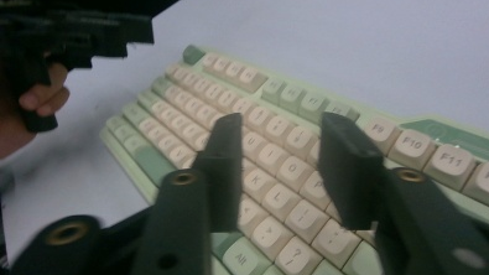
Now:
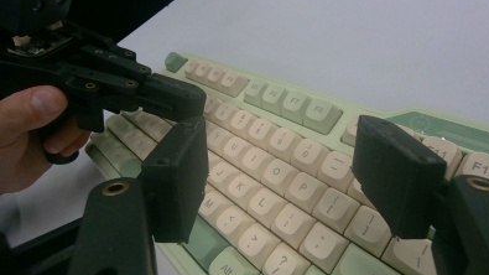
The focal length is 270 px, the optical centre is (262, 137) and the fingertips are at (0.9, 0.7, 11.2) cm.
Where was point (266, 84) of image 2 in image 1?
[285, 83]
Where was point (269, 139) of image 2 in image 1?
[286, 136]
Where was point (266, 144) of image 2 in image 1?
[283, 141]
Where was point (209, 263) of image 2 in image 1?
[224, 251]
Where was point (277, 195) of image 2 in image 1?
[292, 190]
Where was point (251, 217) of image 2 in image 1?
[266, 210]
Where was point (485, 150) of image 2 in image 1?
out of view
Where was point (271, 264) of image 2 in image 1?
[285, 256]
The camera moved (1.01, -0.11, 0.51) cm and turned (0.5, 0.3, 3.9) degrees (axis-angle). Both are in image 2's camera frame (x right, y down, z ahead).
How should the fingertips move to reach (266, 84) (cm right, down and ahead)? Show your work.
In image 1: (285, 83)
Lens distortion: small
With the camera's turn undone = (285, 83) rotated by (-0.5, -0.3, -3.9) degrees = (280, 84)
Parallax in x = 280 − 266 = 14 px
Pixels from centre = 280 − 262 = 18 px
Depth = (focal length × move right − pixels from centre × move ahead) ÷ parallax = (270 × 1.01 − 18 × 0.51) ÷ 14 = (272.7 − 9.18) ÷ 14 = 263.52 ÷ 14 = 18.8 cm
Right of the camera = (x − centre x) × depth ÷ focal length = (266 − 262) × 18.8 ÷ 270 = 0.3 cm
Down from the camera = (y − centre y) × depth ÷ focal length = (84 − 137) × 18.8 ÷ 270 = -3.7 cm
From the fingertips = (right, down, depth) − fingertips = (0.3, -3.7, 18.8) − (0.9, 0.7, 11.2) = (-0.6, -4.4, 7.6) cm
Between the fingers? no
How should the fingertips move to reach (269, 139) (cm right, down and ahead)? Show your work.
In image 1: (286, 136)
Lens distortion: small
With the camera's turn undone = (286, 136) rotated by (-0.5, -0.3, -3.9) degrees = (285, 137)
Parallax in x = 285 − 269 = 16 px
Pixels from centre = 285 − 262 = 23 px
Depth = (focal length × move right − pixels from centre × move ahead) ÷ parallax = (270 × 1.01 − 23 × 0.51) ÷ 16 = (272.7 − 11.73) ÷ 16 = 260.97 ÷ 16 = 16.3 cm
Right of the camera = (x − centre x) × depth ÷ focal length = (269 − 262) × 16.3 ÷ 270 = 0.4 cm
Down from the camera = (y − centre y) × depth ÷ focal length = (139 − 137) × 16.3 ÷ 270 = 0.1 cm
From the fingertips = (right, down, depth) − fingertips = (0.4, 0.1, 16.3) − (0.9, 0.7, 11.2) = (-0.5, -0.6, 5.1) cm
Between the fingers? no
